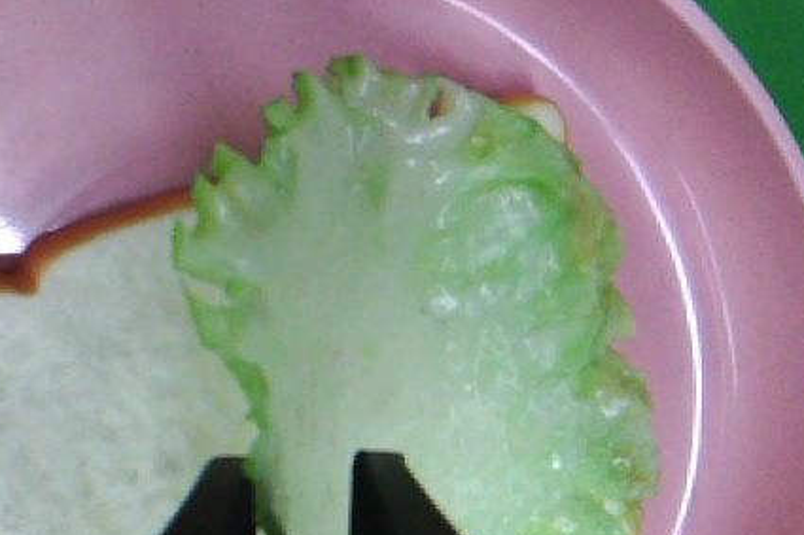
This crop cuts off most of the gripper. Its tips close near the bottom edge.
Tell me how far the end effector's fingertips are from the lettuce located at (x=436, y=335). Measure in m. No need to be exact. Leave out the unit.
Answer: 0.04
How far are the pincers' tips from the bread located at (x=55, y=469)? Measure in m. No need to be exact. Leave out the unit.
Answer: 0.06
